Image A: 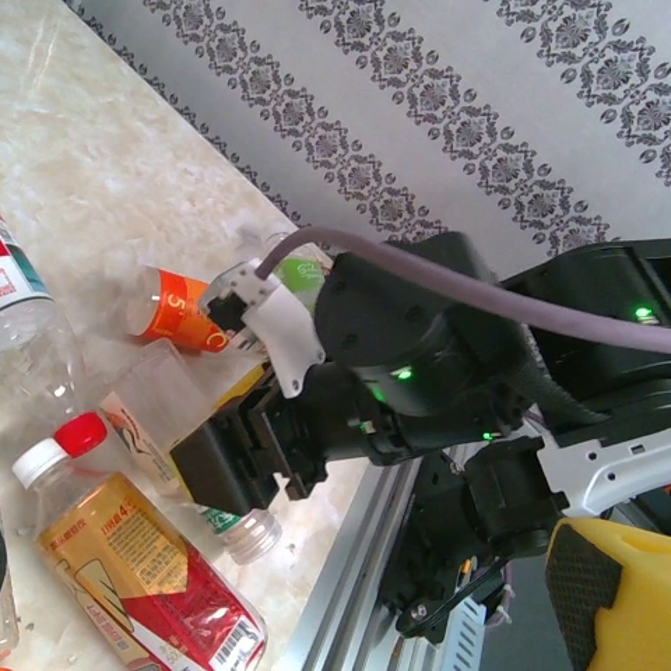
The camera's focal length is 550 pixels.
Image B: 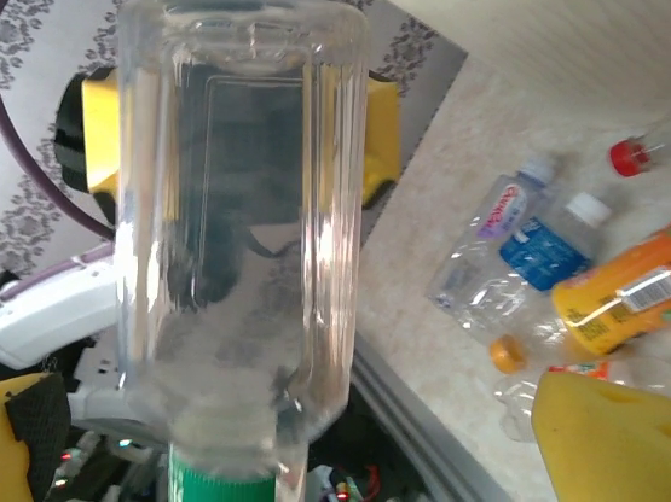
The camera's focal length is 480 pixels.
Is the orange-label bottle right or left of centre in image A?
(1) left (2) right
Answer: 1
